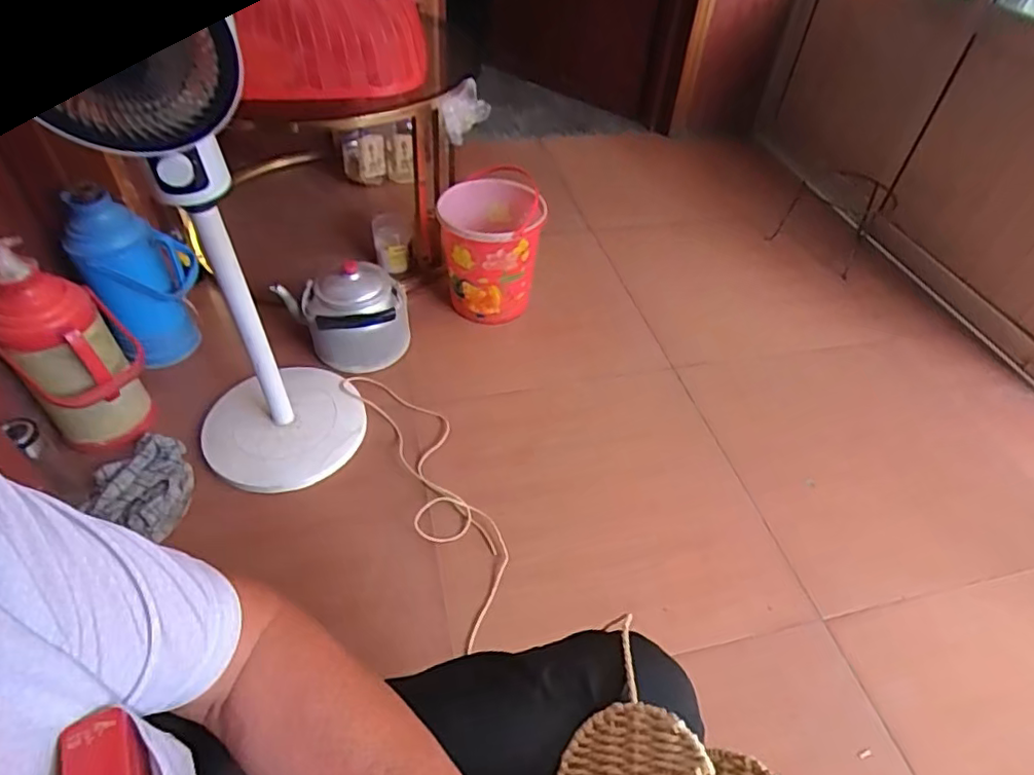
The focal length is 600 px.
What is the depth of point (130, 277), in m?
1.069
